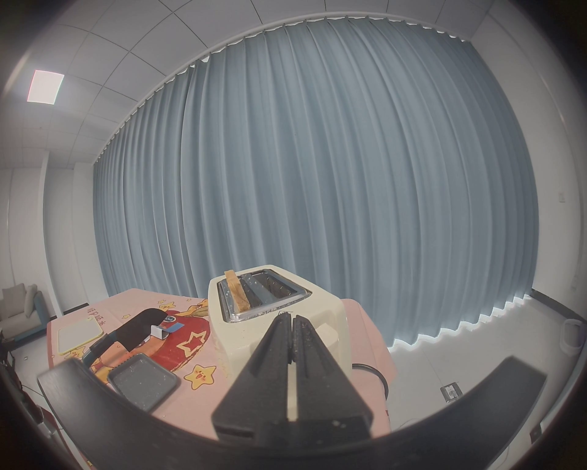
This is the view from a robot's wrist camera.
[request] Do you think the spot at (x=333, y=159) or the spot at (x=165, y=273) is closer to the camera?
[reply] spot at (x=333, y=159)
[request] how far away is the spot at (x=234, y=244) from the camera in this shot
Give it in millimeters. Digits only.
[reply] 1025
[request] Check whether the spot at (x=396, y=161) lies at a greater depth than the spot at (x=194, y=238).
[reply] no
